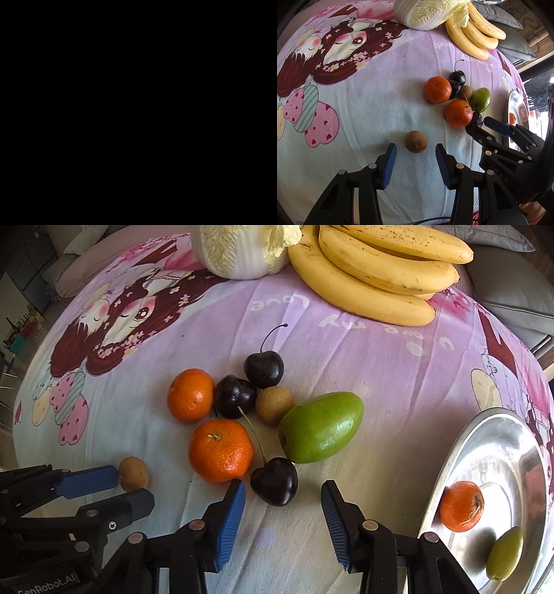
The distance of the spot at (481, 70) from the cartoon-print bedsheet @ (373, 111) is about 24.9 centimetres.
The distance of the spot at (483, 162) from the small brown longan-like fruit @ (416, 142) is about 7.6 centimetres.
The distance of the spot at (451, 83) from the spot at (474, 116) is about 6.4 centimetres.
